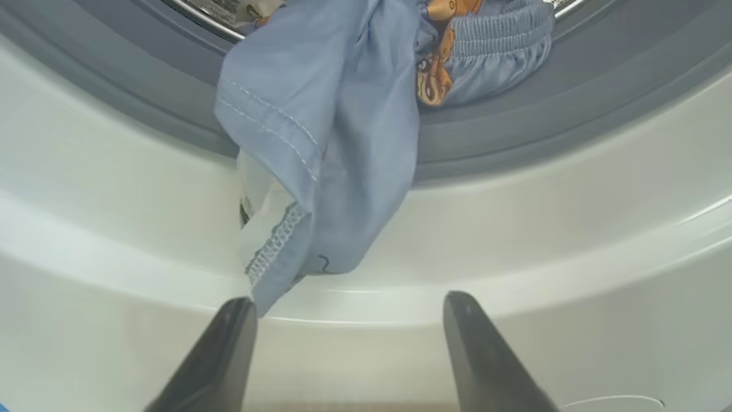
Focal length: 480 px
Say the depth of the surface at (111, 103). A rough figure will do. 18 centimeters
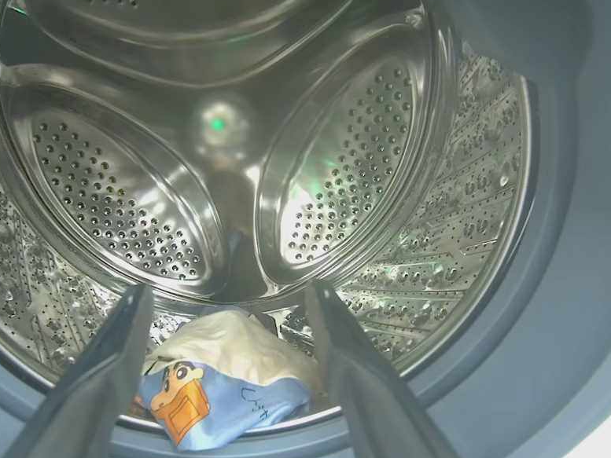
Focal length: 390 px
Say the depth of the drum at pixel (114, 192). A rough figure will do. 42 centimeters
